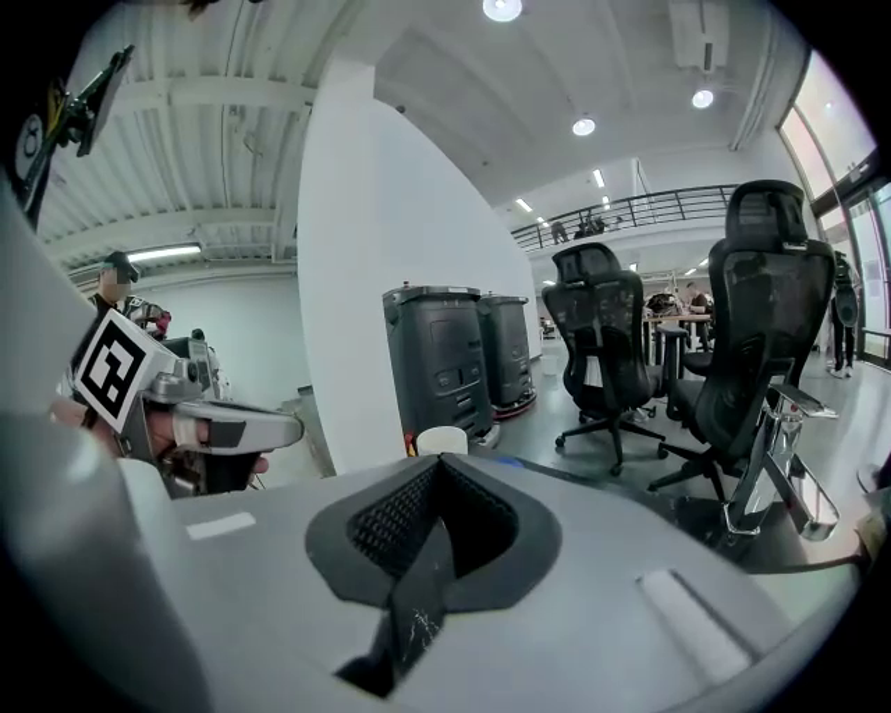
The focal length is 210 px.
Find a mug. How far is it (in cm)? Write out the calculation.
Location: (443, 440)
Edge pixels: (416, 442), (466, 439)
Apparent span = sqrt((466 - 416)^2 + (442 - 439)^2) = 50 px
Physical span ≈ 8.2 cm
Depth = focal length * physical span / apparent span = 210 * 8.2 / 50 = 34.4 cm
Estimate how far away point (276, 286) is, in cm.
309.4
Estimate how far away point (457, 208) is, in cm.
216.3
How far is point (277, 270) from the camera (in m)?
2.884
